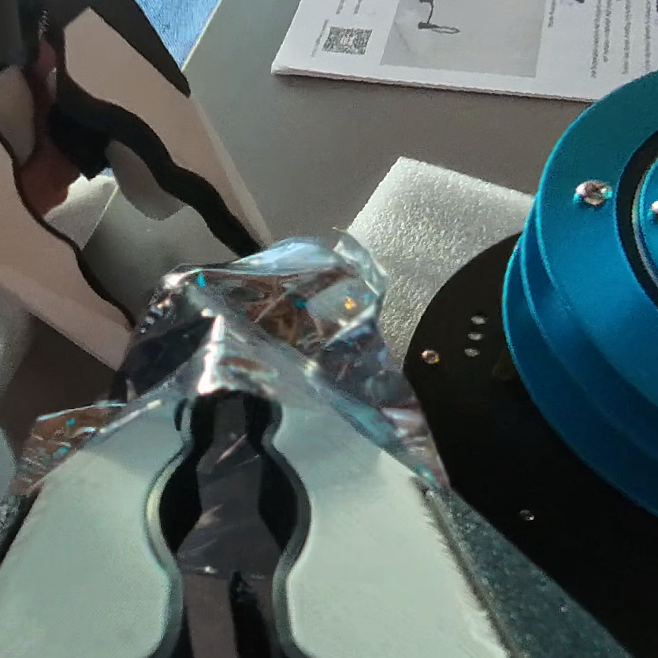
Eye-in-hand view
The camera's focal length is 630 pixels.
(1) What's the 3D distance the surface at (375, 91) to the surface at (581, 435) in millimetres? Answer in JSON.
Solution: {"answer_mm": 215}
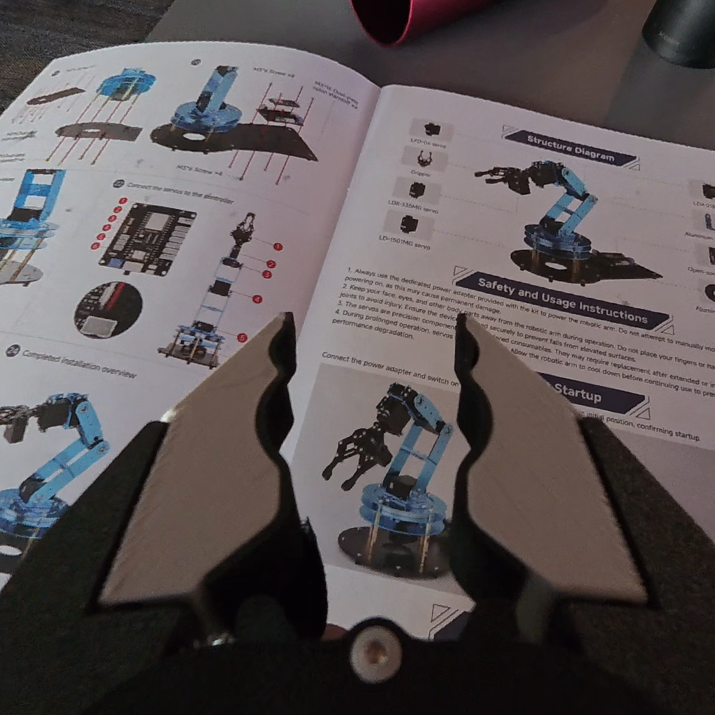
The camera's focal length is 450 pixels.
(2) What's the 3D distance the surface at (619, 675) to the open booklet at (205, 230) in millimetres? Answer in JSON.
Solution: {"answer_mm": 194}
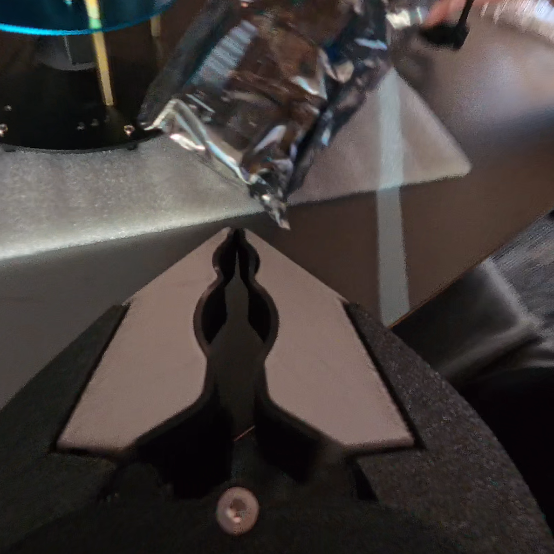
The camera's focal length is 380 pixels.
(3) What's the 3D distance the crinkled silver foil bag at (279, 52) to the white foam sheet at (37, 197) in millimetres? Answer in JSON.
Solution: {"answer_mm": 119}
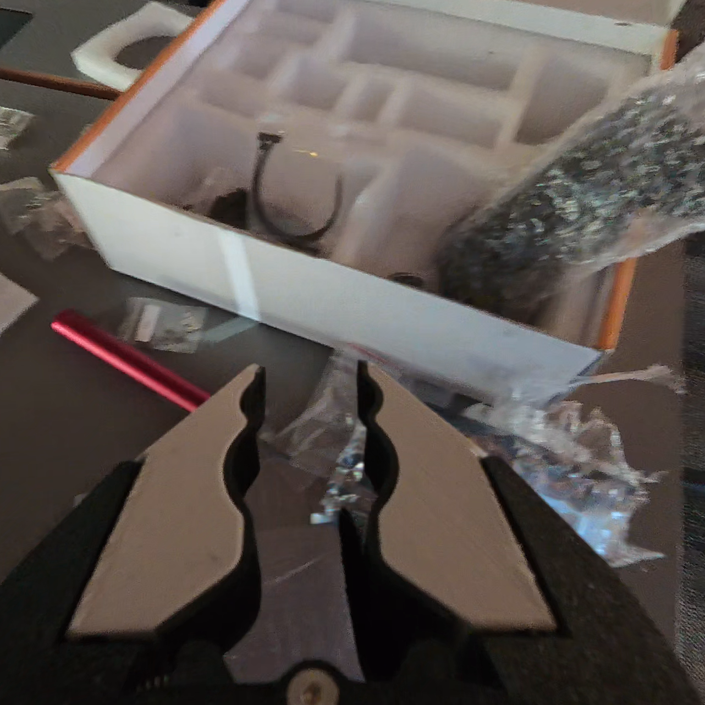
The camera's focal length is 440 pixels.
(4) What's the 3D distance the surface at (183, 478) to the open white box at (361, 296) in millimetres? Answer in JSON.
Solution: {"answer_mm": 188}
